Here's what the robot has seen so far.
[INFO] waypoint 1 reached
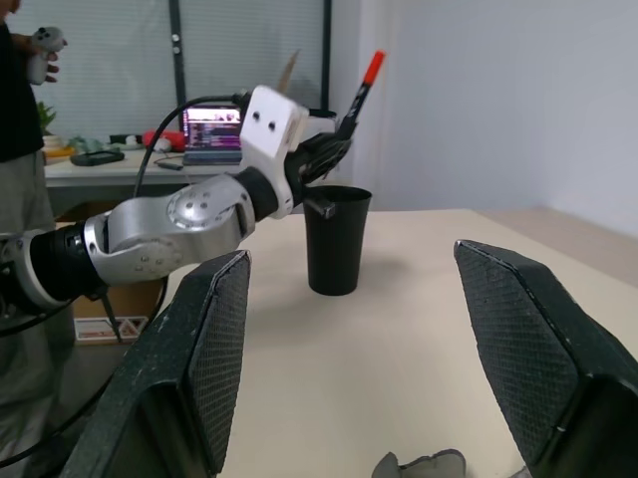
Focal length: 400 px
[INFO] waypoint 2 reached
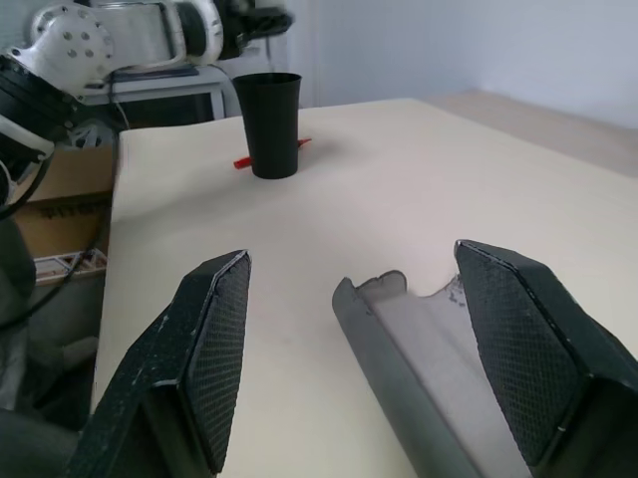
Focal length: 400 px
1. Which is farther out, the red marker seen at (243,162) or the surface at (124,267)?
red marker seen at (243,162)
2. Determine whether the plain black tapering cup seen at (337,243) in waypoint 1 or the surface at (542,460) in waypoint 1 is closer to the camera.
surface at (542,460) in waypoint 1
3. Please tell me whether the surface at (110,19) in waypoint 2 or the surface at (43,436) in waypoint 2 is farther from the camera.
surface at (43,436) in waypoint 2
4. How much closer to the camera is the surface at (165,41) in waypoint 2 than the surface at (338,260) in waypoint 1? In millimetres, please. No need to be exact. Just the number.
103
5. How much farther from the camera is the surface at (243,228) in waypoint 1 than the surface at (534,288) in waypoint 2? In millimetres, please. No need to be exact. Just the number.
264
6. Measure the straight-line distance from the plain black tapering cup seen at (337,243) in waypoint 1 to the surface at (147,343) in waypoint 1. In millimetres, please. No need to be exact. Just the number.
360
